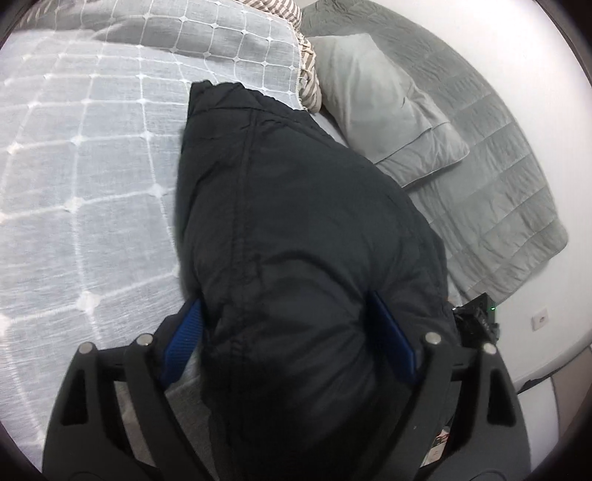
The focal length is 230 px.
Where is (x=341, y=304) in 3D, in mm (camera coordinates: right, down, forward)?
(25, 31, 97)

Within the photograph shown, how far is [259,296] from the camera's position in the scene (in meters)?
0.09

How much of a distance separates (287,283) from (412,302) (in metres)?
0.07

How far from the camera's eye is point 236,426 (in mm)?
72

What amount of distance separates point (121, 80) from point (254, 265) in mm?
276

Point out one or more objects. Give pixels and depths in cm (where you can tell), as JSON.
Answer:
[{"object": "folded black puffer jacket", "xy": [296, 229], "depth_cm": 10.7}, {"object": "grid-patterned throw", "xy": [93, 178]}]

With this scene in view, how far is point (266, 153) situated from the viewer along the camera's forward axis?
0.420 ft

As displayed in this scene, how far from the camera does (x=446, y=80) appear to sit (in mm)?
571

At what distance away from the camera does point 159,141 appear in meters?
0.17

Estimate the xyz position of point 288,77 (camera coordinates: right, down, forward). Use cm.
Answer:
(0.5, -40.2, 47.5)

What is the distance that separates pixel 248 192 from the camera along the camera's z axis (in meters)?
0.12

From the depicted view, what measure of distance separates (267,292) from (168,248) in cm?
8.1

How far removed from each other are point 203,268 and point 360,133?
695 millimetres

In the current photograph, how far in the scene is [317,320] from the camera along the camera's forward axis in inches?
3.48

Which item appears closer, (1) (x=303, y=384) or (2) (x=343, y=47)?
(1) (x=303, y=384)

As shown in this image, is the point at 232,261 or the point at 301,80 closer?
the point at 232,261

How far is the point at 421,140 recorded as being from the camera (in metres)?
0.57

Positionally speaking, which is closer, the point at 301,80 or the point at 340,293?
the point at 340,293
